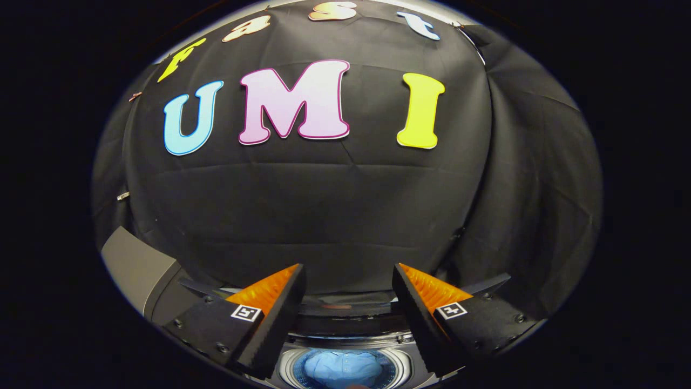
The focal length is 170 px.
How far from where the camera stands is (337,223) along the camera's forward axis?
601 mm

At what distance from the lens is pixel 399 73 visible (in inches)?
16.47

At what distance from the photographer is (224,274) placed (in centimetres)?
67.8

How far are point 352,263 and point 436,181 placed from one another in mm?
493

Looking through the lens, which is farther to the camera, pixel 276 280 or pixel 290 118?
pixel 290 118

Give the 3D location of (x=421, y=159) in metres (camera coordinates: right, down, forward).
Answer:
(0.235, -0.142, 0.533)

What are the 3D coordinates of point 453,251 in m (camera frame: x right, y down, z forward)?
(0.488, 0.297, 0.683)

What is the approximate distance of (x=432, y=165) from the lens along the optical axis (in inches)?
21.28

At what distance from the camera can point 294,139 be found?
18.89 inches

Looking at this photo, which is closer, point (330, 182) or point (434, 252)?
point (330, 182)

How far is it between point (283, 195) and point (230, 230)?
12.55 inches

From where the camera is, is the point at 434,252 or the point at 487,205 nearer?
the point at 487,205

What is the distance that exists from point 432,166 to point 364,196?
0.268 m

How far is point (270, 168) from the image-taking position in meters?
0.510

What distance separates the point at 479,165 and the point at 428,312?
0.704 metres

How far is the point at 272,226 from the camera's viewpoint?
58.9cm

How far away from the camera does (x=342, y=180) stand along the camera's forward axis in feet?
1.784

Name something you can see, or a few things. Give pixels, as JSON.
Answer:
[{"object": "washing machine", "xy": [346, 324]}, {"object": "blue clothes", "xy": [342, 368]}]
